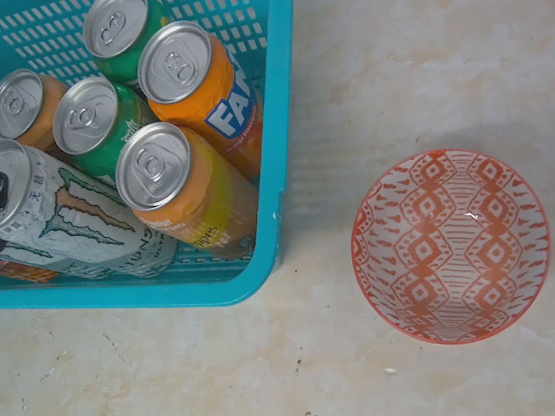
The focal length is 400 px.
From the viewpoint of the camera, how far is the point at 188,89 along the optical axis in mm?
262

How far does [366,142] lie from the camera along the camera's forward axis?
331mm

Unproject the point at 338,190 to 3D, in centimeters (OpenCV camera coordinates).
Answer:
(5.2, -1.2, 32.9)

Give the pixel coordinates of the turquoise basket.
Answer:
(273,123)

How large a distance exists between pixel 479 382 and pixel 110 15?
1.152 feet

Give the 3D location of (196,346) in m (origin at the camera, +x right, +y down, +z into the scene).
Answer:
(-0.068, 0.113, 0.339)

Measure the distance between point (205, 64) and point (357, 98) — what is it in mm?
142

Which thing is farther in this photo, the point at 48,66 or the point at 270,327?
the point at 48,66

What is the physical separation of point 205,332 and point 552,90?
32.6cm

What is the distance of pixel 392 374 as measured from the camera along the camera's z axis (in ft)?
0.891

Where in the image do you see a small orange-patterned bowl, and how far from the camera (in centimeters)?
(447, 246), 27.2 centimeters

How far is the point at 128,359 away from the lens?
14.24 inches

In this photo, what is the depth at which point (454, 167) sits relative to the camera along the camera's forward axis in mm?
252

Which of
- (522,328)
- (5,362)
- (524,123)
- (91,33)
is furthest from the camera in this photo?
(5,362)

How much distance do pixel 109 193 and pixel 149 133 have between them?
0.063m

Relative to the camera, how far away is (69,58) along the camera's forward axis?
1.403 feet

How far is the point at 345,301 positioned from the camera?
0.986ft

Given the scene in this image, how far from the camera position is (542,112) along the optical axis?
284 mm

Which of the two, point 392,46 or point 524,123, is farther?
point 392,46
